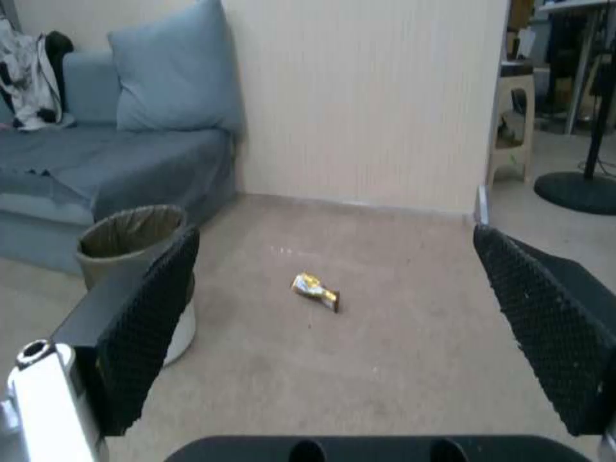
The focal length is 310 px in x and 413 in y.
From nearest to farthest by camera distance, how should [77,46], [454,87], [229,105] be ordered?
1. [454,87]
2. [229,105]
3. [77,46]

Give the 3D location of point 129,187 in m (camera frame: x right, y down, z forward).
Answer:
(-0.608, -0.111, 1.050)

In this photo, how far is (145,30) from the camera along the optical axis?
5.013ft

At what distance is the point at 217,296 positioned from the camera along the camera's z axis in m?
1.039

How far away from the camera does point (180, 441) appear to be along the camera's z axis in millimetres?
639

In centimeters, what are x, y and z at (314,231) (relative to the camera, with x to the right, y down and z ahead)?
(1.9, 0.3, 137.4)

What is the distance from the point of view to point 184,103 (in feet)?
4.921

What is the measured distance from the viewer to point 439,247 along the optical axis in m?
1.243

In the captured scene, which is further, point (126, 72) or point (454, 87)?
point (126, 72)

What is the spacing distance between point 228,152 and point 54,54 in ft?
3.448

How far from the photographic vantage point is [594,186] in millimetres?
1597

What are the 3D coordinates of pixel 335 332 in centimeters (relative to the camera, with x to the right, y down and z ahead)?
(7.4, 21.6, 88.6)

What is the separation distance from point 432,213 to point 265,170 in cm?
86.7

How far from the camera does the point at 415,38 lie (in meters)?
1.303

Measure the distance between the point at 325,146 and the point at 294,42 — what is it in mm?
388

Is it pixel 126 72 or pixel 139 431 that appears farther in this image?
pixel 126 72

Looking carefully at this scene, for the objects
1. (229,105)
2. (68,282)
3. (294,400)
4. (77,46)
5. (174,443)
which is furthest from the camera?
(77,46)

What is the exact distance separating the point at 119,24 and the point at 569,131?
3.509 meters

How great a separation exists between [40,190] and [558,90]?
4260 millimetres

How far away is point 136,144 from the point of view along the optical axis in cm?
134.6

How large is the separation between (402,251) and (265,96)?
0.879 meters

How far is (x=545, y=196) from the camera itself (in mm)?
1545

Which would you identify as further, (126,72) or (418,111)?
(126,72)
